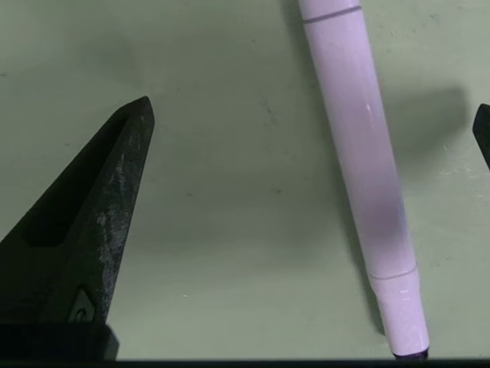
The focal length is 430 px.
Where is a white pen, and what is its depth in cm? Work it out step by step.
Pixel: (356, 133)
Endpoints: (329, 125), (384, 113)
Apparent span = √((384 − 329)² + (125 − 113)²) = 56 px
True span ≈ 1.5 cm
Depth = focal length × true span ÷ apparent span = 430 × 1.5 ÷ 56 = 11.5 cm
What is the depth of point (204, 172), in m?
0.137
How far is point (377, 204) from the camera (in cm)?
12.5
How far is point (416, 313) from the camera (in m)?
0.135
